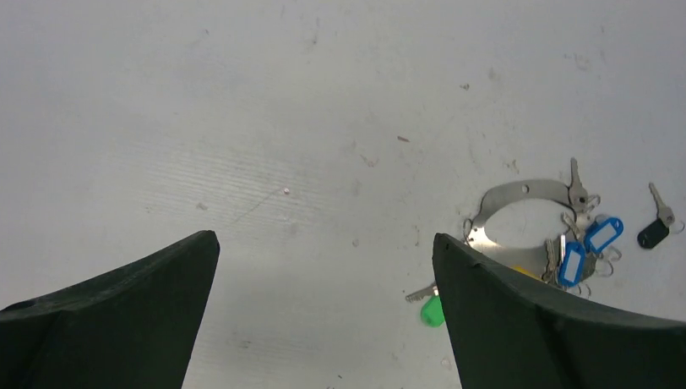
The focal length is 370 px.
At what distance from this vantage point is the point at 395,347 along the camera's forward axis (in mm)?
332

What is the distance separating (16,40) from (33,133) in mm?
77

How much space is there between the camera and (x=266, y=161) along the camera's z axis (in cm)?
32.3

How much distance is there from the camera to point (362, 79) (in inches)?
13.97

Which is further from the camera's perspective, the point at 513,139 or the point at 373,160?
the point at 513,139

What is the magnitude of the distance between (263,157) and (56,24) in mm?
198

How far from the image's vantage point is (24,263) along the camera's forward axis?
269 mm

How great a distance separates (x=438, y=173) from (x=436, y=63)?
4.54 inches

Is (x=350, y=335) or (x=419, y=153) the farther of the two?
(x=419, y=153)

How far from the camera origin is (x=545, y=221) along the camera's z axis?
38.8 cm

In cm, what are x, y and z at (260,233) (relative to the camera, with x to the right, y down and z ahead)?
(-7.1, 3.4, 31.4)

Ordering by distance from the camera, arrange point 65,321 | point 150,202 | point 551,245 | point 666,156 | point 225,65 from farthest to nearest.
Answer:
point 666,156, point 551,245, point 225,65, point 150,202, point 65,321

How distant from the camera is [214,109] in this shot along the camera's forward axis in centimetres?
31.7

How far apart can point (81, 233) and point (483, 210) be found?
359 millimetres

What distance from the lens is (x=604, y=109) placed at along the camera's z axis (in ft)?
1.397

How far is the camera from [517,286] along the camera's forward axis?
9.0 cm

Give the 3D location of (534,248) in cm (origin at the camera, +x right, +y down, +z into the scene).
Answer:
(19.8, 5.6, 38.0)

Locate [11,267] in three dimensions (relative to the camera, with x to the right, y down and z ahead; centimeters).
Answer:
(-24.9, 5.5, 26.7)

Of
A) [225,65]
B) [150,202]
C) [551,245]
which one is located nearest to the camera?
[150,202]

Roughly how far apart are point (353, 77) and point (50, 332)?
326mm

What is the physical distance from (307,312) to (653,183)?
16.83 inches

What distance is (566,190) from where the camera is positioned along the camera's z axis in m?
0.398

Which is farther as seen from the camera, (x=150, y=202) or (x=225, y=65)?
(x=225, y=65)
